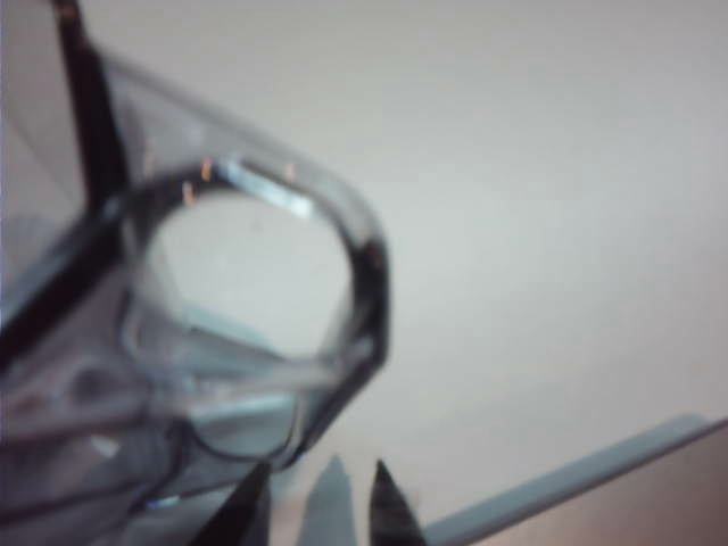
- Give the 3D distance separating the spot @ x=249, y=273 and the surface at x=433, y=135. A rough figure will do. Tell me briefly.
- It's about 87 millimetres.
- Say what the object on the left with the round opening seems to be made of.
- It seems to be made of clear, shiny plastic, though it could be glass.
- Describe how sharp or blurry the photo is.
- The photo is blurry and out of focus, especially on the nearby object at the left.
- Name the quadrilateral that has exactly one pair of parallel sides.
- A trapezoid (or trapezium)
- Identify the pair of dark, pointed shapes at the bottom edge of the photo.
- Probably the gripper's fingertips
